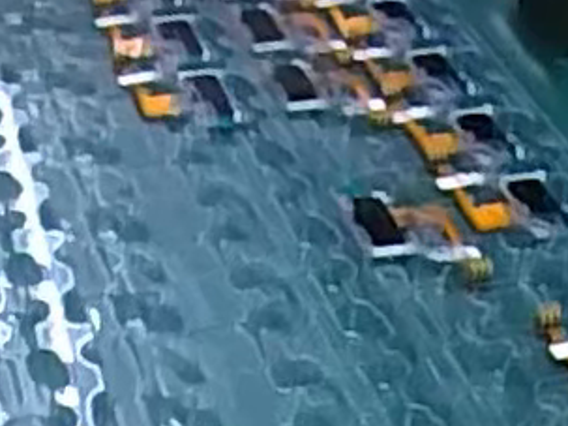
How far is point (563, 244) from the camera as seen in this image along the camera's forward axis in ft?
1.426

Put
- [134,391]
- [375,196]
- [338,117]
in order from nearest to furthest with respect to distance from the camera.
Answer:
[134,391] < [375,196] < [338,117]

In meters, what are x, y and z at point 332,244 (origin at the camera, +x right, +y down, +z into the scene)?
(0.016, 0.010, 0.416)

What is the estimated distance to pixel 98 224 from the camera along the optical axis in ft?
1.395

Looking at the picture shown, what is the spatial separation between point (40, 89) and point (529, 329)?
0.682 ft

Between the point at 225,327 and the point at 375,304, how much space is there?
0.155 ft

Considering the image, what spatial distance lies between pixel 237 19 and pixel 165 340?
194 mm

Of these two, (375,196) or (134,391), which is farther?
(375,196)

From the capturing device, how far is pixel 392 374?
0.374 metres

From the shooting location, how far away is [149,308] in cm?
39.1

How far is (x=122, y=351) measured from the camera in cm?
37.6

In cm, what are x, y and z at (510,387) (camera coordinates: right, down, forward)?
(6.7, 5.1, 37.9)

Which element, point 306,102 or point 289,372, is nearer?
point 289,372

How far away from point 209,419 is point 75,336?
0.166 ft

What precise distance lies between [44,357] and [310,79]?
0.615 feet

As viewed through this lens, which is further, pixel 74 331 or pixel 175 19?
pixel 175 19

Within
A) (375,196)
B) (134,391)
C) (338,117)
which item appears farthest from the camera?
(338,117)

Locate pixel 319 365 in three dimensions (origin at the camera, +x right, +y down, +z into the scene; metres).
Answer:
(0.010, 0.044, 0.373)

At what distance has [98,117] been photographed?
18.51 inches

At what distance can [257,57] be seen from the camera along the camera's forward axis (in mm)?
511

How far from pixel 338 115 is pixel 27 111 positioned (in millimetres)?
116

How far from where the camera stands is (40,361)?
1.197 feet

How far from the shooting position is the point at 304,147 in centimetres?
47.2
